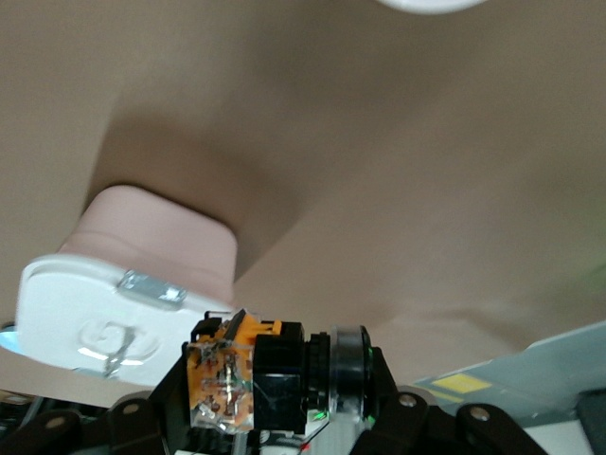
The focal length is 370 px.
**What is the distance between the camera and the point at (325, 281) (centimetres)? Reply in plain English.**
Roughly 63.2 centimeters from the viewpoint.

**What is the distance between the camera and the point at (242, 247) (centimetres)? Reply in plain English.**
Roughly 57.0 centimeters from the viewpoint.

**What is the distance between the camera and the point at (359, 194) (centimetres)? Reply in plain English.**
Roughly 46.8 centimeters from the viewpoint.

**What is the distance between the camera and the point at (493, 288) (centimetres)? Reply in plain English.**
Roughly 62.3 centimeters from the viewpoint.

